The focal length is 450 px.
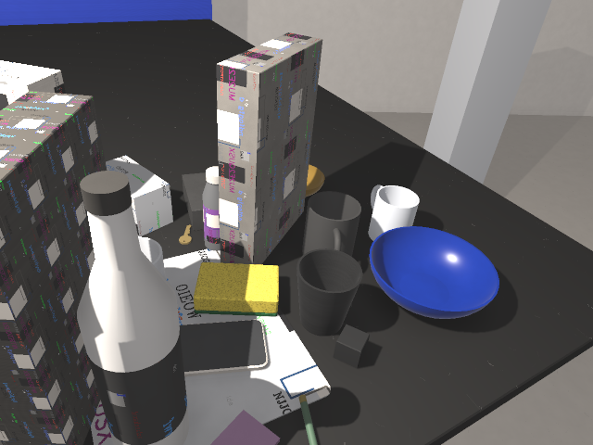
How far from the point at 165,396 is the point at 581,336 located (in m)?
0.570

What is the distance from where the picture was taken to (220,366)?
529 mm

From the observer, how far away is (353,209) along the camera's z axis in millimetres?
708

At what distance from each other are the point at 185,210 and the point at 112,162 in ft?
0.481

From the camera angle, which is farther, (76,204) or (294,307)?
(294,307)

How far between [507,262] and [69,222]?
0.668 metres

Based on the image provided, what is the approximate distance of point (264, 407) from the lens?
50.0cm

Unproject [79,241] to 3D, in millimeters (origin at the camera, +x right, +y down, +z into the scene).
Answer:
(-198, 17, 407)

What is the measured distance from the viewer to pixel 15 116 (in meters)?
0.365

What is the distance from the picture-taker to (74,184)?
39.0 centimetres

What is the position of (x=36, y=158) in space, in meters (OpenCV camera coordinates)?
(-0.190, -0.046, 0.327)

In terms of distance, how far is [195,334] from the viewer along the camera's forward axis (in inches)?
22.25

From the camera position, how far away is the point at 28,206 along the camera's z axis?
32.0 centimetres

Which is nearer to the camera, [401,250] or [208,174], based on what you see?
[208,174]

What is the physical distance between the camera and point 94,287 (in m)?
0.326

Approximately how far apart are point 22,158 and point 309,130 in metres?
0.471

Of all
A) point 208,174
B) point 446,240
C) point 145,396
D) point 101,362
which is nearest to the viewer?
point 101,362
